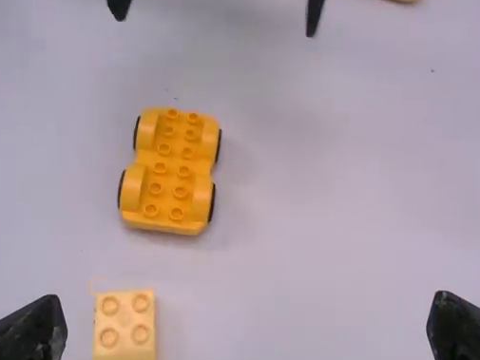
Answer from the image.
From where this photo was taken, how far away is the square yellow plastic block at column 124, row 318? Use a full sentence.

The z-distance from the camera to the square yellow plastic block at column 124, row 318 is 199mm.

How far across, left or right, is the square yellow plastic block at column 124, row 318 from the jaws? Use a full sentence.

For the fingers to line up with the square yellow plastic block at column 124, row 318, the hand should shift 66mm to the left.

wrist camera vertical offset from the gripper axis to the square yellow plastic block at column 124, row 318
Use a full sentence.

The up/down offset of the square yellow plastic block at column 124, row 318 from the tool axis, in the gripper's own frame, is 82mm down.

